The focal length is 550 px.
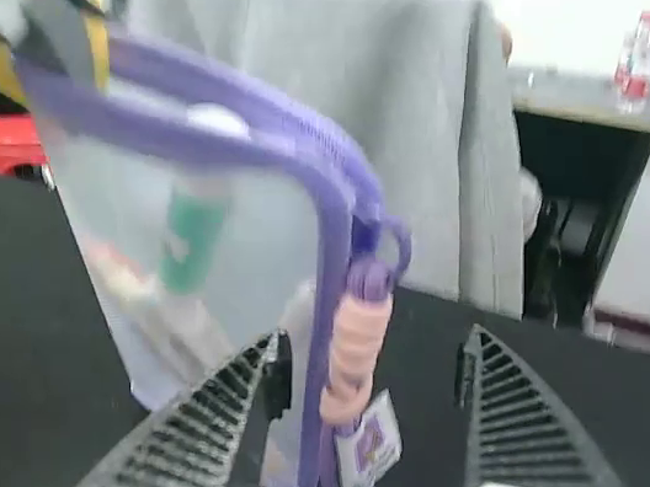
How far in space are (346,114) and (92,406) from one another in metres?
0.405

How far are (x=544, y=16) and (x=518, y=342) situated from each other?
1.634 m

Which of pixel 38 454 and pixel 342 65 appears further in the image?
pixel 342 65

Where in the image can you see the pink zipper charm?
(352,341)

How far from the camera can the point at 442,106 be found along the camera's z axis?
1.917 feet

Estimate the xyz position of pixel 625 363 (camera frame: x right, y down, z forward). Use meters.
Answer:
(0.192, 0.077, 0.344)

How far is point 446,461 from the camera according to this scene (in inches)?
10.97

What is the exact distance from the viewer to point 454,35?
21.97 inches

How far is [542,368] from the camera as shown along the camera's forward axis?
338 mm

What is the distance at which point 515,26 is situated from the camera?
1.764 m

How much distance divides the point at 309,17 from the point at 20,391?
17.11 inches

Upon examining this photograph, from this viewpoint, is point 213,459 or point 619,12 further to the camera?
point 619,12

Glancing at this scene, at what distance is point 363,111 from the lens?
23.66 inches

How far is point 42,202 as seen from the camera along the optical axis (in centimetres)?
50.0

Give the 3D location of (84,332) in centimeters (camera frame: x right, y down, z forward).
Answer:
(-14.8, 5.5, 35.3)

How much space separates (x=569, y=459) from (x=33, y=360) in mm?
323

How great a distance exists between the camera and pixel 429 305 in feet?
1.292

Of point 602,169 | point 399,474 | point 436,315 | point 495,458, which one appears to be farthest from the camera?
point 602,169
